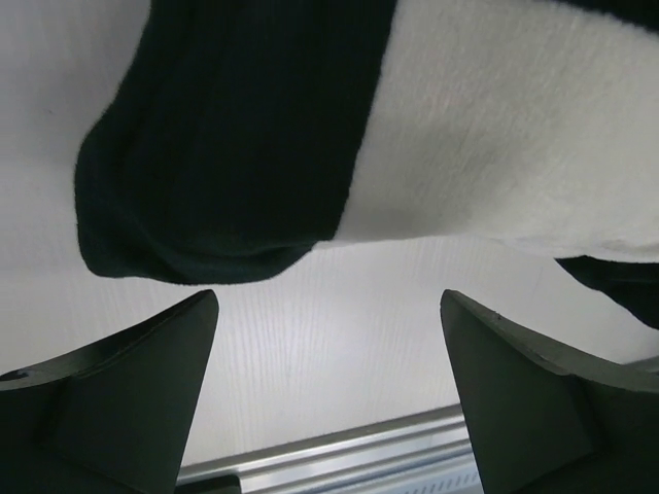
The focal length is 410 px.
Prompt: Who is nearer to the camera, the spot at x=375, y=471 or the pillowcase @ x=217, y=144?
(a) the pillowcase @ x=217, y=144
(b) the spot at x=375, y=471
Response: a

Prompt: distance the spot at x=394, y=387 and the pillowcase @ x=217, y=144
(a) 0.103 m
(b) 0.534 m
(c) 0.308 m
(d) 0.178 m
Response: c

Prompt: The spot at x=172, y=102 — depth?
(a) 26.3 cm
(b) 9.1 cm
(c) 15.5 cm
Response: b

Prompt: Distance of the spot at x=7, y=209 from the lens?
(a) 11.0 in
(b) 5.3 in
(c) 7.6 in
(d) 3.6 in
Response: c

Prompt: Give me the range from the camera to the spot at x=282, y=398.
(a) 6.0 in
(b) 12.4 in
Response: b

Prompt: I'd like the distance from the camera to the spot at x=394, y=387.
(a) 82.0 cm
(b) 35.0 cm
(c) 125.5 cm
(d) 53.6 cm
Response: b

